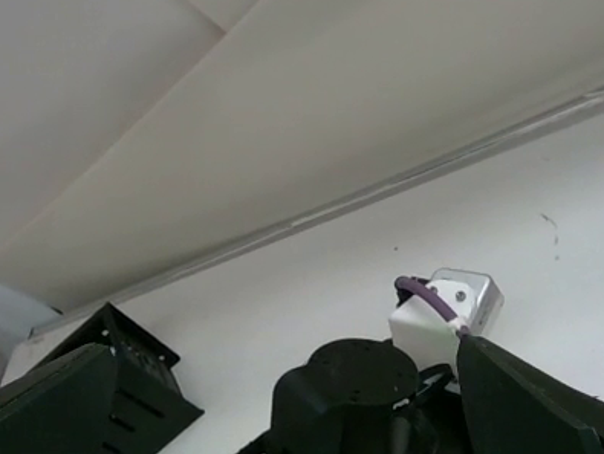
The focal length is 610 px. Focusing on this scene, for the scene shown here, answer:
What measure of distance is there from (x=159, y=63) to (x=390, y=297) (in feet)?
1.157

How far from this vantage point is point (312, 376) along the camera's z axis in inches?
11.15

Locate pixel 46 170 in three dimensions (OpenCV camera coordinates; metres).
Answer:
(-0.329, -0.072, 0.786)

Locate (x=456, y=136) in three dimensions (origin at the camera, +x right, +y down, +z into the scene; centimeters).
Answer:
(18.7, -10.8, 73.9)

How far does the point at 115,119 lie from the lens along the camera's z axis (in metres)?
0.723

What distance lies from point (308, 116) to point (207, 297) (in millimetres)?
274

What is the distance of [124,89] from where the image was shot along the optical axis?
691 mm

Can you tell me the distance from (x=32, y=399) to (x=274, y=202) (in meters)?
0.717

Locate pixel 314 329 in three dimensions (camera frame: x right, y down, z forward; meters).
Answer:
(0.014, 0.114, 0.668)

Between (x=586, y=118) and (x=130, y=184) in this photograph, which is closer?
(x=586, y=118)

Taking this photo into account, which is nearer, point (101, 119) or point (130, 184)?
point (101, 119)

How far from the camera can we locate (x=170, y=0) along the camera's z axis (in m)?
0.612

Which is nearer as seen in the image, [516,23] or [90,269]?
[516,23]

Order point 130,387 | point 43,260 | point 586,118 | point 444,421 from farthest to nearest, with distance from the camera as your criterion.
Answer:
point 43,260, point 586,118, point 130,387, point 444,421

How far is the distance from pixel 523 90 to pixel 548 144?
7.1 centimetres

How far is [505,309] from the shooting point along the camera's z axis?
0.561m

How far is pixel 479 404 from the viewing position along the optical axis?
13.0 cm

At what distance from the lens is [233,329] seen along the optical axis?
735 millimetres

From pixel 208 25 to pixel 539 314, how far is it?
429 mm

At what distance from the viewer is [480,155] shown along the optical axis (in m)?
0.711

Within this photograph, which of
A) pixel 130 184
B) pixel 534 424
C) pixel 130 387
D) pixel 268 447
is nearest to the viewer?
pixel 534 424

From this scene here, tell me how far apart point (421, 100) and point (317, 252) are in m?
0.217

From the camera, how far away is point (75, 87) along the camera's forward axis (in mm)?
689
